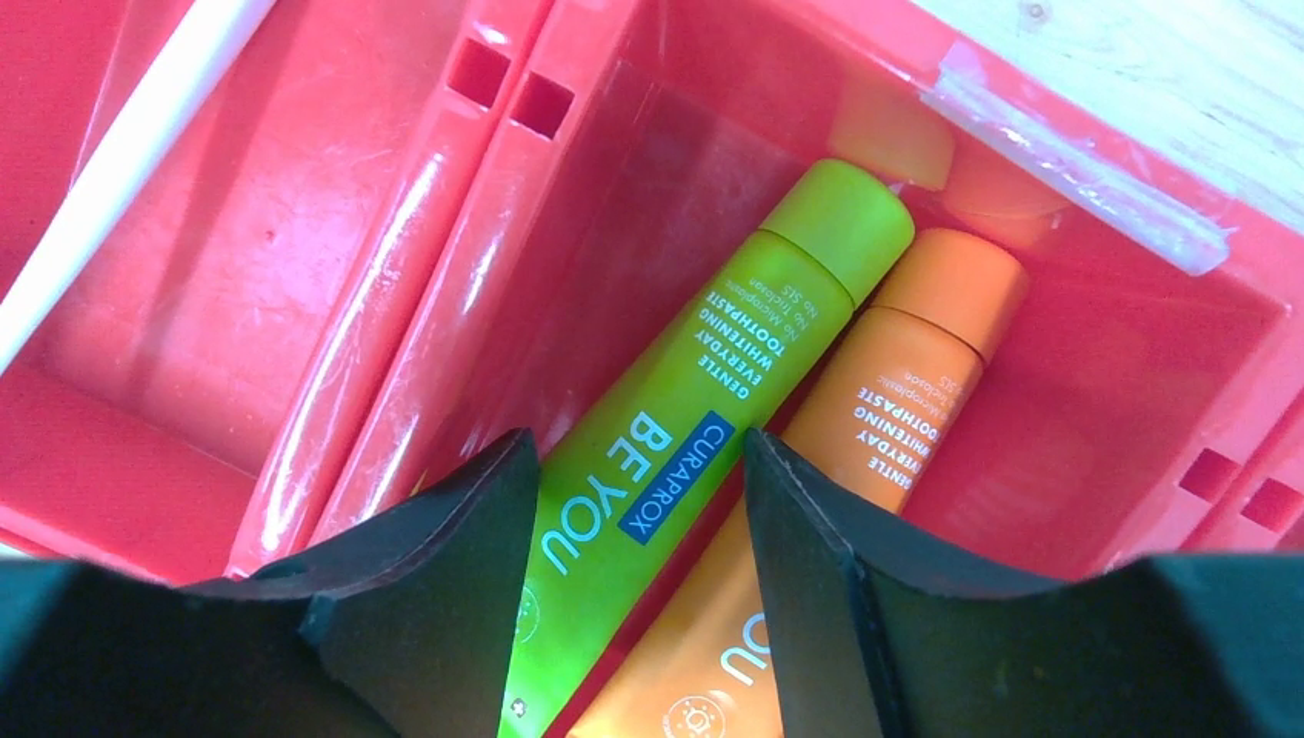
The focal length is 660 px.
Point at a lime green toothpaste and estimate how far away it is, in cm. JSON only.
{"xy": [635, 468], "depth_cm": 13.3}
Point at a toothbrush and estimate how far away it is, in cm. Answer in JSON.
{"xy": [142, 142], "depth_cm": 13.6}
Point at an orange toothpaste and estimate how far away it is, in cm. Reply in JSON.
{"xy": [691, 688], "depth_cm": 14.5}
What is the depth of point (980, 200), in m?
0.119
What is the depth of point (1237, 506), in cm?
9.8
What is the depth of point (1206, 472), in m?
0.098
